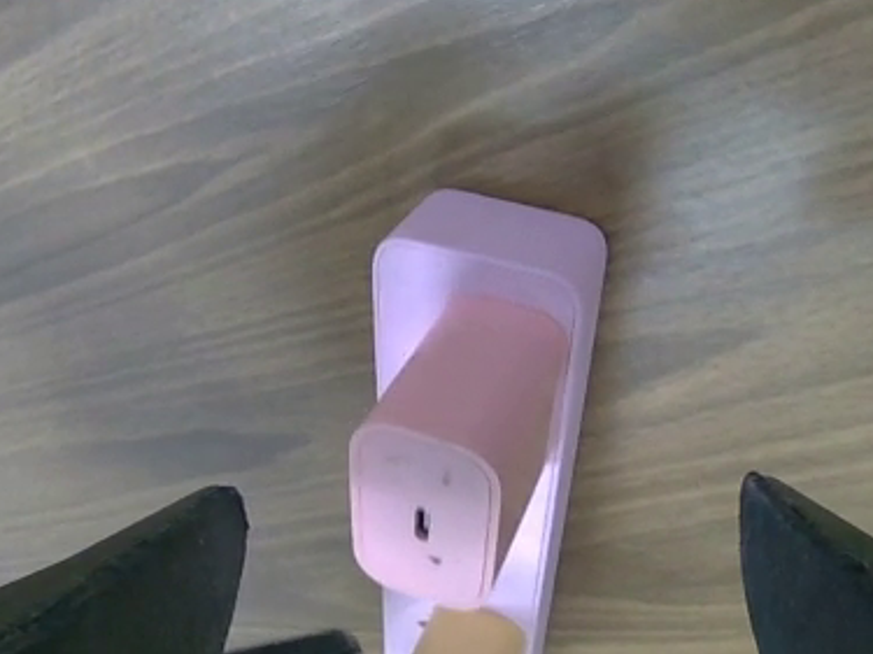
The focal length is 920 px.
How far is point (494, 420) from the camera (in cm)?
15.6
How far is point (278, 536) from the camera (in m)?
0.303
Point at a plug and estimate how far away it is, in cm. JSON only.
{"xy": [452, 445], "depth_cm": 14.9}
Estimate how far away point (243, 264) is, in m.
0.232
